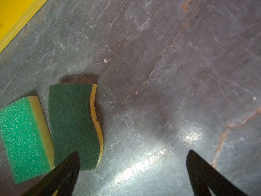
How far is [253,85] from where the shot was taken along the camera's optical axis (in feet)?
0.419

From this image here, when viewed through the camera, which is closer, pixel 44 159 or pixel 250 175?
pixel 250 175

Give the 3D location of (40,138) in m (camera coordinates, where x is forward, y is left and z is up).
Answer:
(0.172, 0.138, -0.059)

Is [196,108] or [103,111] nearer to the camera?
[196,108]

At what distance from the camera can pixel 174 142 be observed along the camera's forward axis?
0.485ft

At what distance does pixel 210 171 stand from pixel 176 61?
0.382 feet

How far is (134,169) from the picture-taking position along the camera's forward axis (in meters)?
0.160

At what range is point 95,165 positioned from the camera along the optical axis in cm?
14.9

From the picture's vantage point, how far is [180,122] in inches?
5.73

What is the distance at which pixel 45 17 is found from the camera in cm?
18.4

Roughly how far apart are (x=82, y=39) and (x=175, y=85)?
0.511 feet

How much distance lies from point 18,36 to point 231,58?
0.336m

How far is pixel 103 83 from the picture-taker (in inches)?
6.53

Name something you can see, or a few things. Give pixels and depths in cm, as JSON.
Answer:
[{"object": "bright green sponge", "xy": [23, 135], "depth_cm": 17.3}]

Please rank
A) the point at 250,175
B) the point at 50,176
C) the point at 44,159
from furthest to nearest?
the point at 44,159 → the point at 250,175 → the point at 50,176

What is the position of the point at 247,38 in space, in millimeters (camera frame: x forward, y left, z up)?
(128, -139, 66)

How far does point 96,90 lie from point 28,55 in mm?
141

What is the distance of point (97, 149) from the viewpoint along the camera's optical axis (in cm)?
14.9
